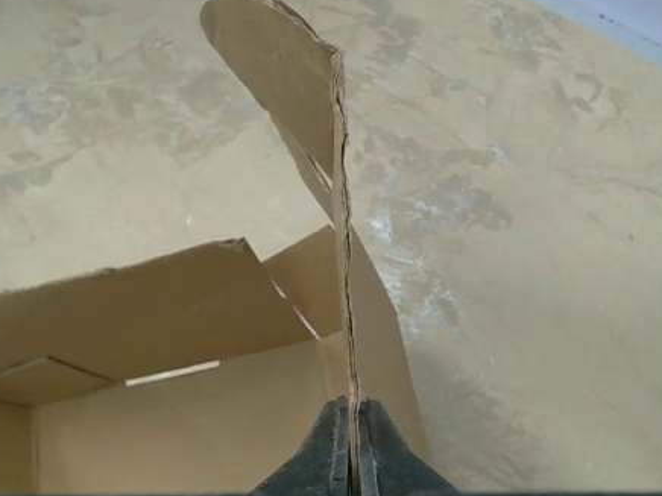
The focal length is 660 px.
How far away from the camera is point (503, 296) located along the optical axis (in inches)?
16.66

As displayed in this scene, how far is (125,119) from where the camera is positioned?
0.536m

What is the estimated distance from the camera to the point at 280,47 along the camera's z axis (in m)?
0.162

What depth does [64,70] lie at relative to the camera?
22.37 inches

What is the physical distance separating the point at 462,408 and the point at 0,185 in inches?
15.11

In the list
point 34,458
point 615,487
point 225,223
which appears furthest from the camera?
point 225,223

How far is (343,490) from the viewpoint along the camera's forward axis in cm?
8.9

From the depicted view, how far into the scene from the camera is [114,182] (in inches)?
19.96

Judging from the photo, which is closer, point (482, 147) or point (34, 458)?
point (34, 458)

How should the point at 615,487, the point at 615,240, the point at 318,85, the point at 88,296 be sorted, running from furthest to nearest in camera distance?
the point at 615,240, the point at 615,487, the point at 88,296, the point at 318,85

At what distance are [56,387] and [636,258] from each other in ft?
1.213

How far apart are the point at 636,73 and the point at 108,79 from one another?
1.380 feet

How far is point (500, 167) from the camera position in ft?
1.542

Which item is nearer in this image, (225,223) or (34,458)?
(34,458)

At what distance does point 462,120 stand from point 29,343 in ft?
1.076

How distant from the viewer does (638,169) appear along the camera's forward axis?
1.492 ft

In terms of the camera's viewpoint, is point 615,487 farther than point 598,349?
No

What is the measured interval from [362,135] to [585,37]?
19.8cm

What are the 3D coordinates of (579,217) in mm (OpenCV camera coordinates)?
(170, -21, 443)

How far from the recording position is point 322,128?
6.55 inches

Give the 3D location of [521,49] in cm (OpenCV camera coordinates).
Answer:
(15.1, -15.7, 51.9)

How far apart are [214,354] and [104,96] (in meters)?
0.274

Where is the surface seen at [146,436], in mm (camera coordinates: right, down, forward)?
(-107, 110, 384)
